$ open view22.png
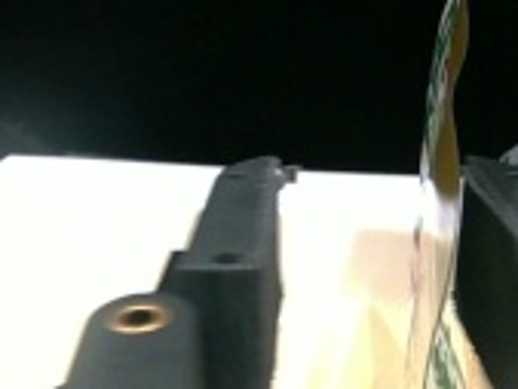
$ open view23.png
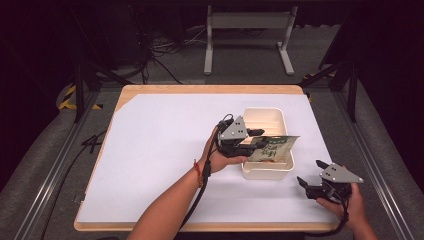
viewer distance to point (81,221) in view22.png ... 426 mm
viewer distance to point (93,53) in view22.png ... 1176 mm
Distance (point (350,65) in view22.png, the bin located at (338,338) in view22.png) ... 767 mm
